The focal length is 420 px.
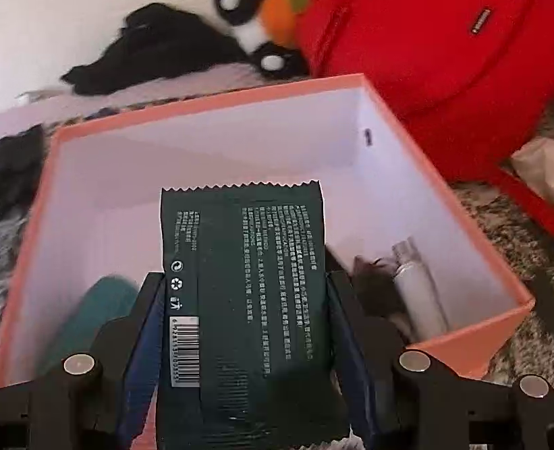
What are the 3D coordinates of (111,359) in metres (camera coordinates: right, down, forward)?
(-0.034, 0.029, 0.080)

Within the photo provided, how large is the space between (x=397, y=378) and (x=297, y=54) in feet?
2.224

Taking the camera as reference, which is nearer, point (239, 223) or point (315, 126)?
point (239, 223)

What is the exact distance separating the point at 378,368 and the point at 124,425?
0.051 metres

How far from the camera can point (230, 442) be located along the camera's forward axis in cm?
10.2

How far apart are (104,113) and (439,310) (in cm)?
62.0

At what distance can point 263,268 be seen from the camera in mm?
118

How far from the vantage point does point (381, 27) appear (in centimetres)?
46.5

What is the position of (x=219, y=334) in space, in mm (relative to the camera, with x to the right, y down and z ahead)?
(-15, 30, 109)

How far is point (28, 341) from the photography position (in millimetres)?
270

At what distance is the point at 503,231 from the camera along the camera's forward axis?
1.435ft

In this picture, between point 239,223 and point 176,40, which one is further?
point 176,40

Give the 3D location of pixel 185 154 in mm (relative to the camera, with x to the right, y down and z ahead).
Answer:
(-103, -79, 452)

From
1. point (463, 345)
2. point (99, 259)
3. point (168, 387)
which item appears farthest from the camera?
point (99, 259)

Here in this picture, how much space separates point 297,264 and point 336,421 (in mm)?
47

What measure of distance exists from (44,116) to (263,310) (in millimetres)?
771

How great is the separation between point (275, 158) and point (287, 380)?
0.394m

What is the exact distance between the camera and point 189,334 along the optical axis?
0.107 meters

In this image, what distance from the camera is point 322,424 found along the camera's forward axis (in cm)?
10.4

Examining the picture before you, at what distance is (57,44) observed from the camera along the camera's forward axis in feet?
2.511

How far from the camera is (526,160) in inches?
18.28

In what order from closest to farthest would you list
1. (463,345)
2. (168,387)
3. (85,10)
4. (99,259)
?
(168,387), (463,345), (99,259), (85,10)
